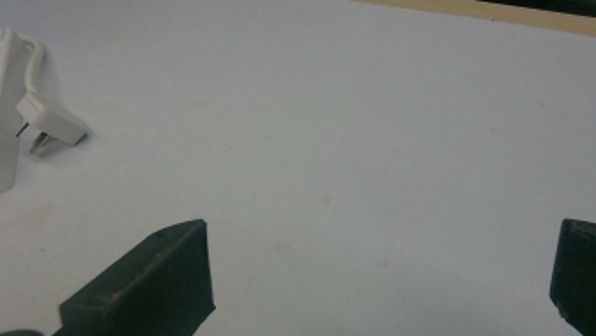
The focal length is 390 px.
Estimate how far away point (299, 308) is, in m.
0.198
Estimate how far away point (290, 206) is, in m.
0.244
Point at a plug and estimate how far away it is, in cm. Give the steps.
Position in the image: (59, 126)
Edge pixels: (30, 150), (59, 106)
Size in the image = √((59 - 30)² + (150 - 106)²) = 53 px
Physical size ≈ 3.9 cm
Distance from the camera = focal length · physical size / size in the image = 390 · 3.9 / 53 = 28.7 cm
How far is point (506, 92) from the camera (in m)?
0.309
